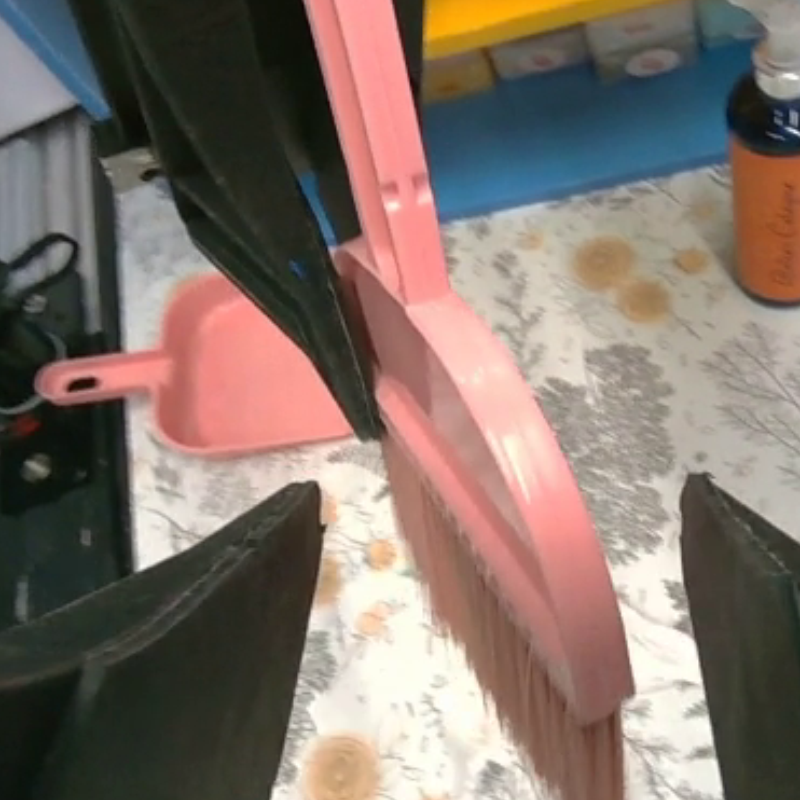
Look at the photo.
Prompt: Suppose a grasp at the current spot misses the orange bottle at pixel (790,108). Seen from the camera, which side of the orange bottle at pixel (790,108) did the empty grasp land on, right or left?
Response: left

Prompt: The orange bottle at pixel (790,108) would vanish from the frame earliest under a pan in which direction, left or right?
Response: left

